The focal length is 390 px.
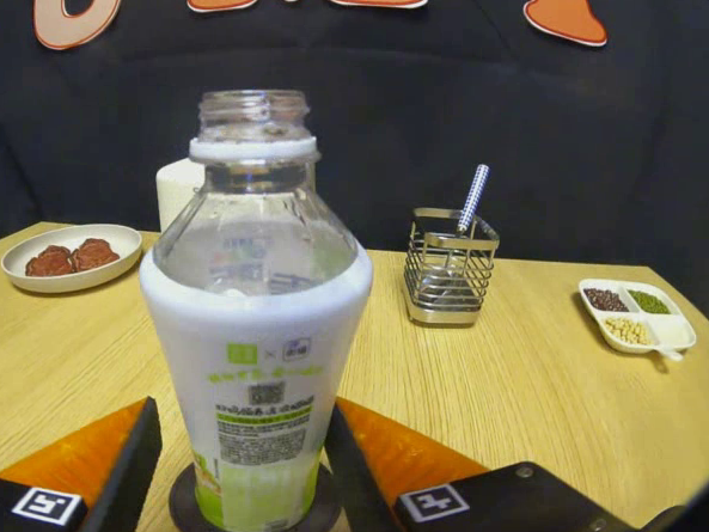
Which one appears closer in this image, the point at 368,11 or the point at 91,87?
the point at 368,11

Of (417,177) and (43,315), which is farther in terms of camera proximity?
(417,177)

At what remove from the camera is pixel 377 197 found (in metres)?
0.531

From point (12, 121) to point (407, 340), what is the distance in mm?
872

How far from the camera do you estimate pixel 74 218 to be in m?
0.619

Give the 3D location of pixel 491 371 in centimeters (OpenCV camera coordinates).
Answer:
(9.6, 7.9, 24.4)

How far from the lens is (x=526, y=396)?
0.220 meters

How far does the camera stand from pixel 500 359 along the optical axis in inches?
10.07

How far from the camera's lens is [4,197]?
23.45 inches

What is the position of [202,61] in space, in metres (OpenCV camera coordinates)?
(-0.199, -0.340, 0.461)

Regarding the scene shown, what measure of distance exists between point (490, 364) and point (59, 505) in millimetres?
252

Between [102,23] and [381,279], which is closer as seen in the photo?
[381,279]

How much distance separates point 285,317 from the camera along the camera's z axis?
7.4cm

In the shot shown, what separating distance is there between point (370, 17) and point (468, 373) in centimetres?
47.8

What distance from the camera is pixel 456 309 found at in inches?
11.18

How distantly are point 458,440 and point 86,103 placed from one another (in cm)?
73.9

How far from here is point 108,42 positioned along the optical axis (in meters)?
0.450
